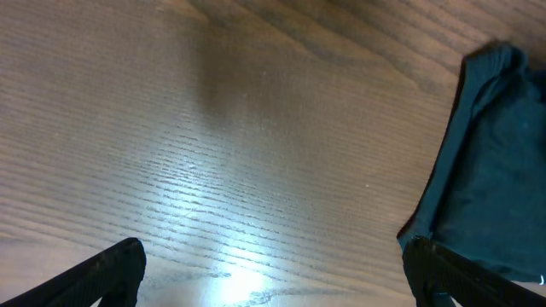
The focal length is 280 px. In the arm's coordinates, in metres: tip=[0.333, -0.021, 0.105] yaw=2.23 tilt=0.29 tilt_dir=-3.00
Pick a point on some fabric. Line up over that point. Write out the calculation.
Fabric: pixel (480, 213)
Going straight down, the gripper lands at: (251, 167)
Offset right in the image ~ 0.203 m
Offset up in the image ~ -0.047 m
Image right, in the arm's axes = (cos(yaw), sin(yaw)) = (cos(2.23), sin(2.23)) = (-0.612, 0.790)
Image up, in the arm's axes = (-sin(yaw), cos(yaw)) = (-0.790, -0.612)
Move = offset right * image right + offset up * image up = 0.203 * (-0.612, 0.790) + (-0.047) * (-0.790, -0.612) = (-0.087, 0.189) m
New position = tip + move = (0.333, -0.021) + (-0.087, 0.189) = (0.246, 0.168) m
Distance to move = sqrt((-0.087)**2 + 0.189**2) = 0.208 m
Lined up already (within 0.02 m)? 0.208 >= 0.02, so no
